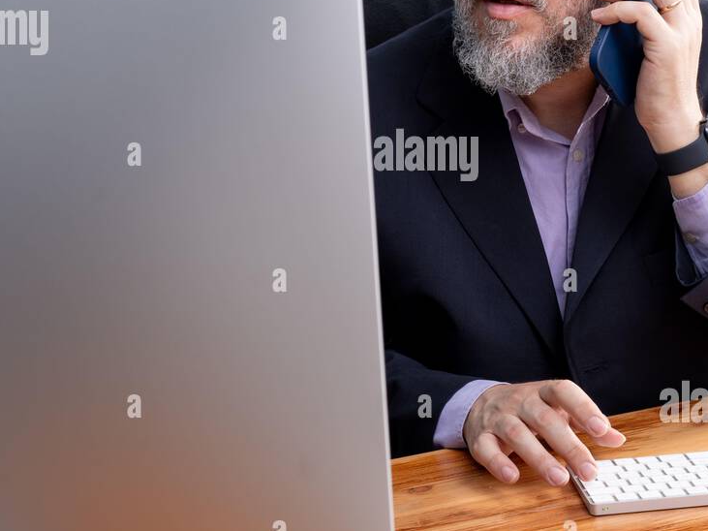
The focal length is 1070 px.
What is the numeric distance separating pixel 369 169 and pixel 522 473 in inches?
20.3

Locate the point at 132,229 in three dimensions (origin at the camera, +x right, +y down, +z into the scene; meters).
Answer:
(-0.11, -0.02, 0.54)

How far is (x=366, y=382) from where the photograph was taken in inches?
21.4

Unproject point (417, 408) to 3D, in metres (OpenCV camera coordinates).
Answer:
(0.07, 0.15, 1.11)

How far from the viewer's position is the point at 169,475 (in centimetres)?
57

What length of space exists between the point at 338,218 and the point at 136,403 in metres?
0.14

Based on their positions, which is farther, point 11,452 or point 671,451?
point 671,451

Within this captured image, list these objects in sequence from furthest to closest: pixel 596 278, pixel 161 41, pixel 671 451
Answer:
pixel 596 278 → pixel 671 451 → pixel 161 41

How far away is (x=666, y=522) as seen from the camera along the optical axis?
2.74 feet

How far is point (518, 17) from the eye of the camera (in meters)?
1.26

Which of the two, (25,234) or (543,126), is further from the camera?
(543,126)

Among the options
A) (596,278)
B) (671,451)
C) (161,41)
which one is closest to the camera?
(161,41)

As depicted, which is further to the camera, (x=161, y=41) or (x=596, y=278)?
(x=596, y=278)

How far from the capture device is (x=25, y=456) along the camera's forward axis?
57 cm

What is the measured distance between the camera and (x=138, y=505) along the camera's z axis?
573 millimetres

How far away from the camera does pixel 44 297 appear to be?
1.78 ft

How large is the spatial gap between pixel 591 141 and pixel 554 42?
0.14 meters

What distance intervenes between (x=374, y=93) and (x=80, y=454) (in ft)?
2.98

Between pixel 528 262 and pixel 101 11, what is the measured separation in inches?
31.3

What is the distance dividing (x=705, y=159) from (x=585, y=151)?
0.78 feet

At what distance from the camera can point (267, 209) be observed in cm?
53

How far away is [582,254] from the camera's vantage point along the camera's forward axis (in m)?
1.22

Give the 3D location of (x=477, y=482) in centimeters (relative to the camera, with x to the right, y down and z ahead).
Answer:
(11, 19, 94)
